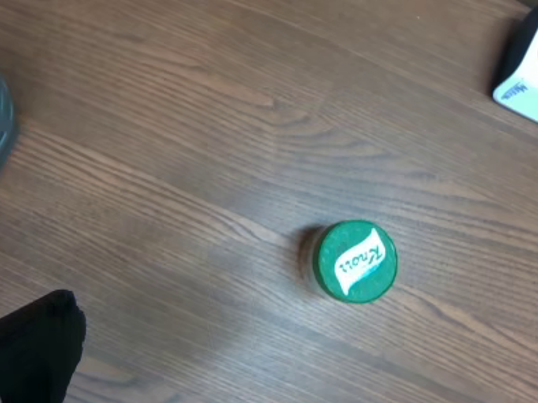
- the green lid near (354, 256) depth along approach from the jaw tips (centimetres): 21.0
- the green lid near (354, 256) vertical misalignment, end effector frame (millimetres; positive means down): 149
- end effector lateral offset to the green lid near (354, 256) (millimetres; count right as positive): 46
